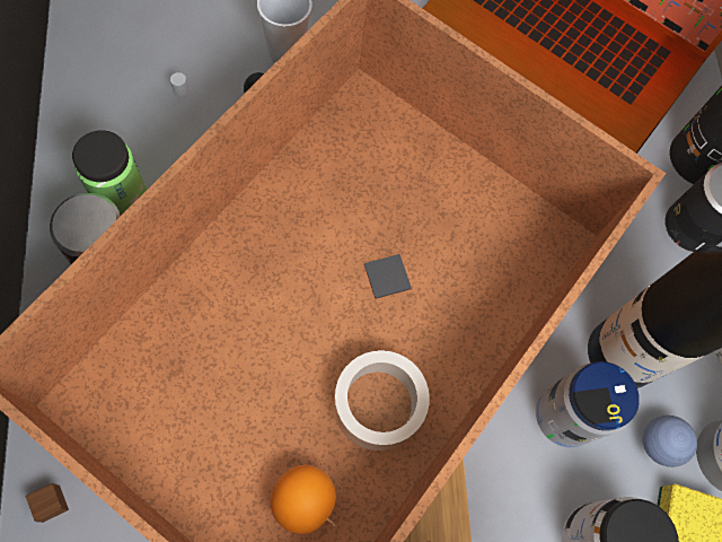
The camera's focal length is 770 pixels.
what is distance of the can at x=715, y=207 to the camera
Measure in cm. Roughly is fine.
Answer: 88 cm.
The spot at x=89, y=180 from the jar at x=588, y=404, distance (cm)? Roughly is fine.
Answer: 57 cm.
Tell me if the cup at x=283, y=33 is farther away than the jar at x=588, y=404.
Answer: Yes.
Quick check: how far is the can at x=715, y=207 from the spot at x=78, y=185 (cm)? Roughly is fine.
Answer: 76 cm.
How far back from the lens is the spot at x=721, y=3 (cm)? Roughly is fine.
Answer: 100 cm.
